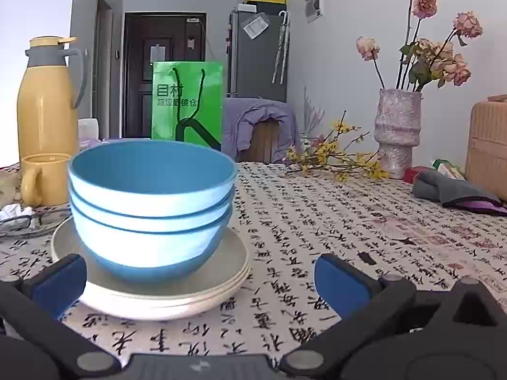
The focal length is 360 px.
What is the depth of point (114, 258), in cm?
27.0
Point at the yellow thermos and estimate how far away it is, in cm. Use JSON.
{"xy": [50, 104], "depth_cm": 68.3}
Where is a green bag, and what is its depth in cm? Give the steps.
Position in the image: (189, 106)
Opposite edges: (151, 101), (223, 104)
Apparent size = sqrt((223 - 151)**2 + (104 - 101)**2) = 72 px
Real size ~ 17.4 cm
Depth = focal length * real size / apparent size = 360 * 17.4 / 72 = 87.0 cm
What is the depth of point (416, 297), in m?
0.082
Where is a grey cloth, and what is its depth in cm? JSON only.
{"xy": [453, 190], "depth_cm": 60.0}
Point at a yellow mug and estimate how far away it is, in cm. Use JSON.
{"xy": [45, 180], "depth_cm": 56.5}
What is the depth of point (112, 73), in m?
4.592
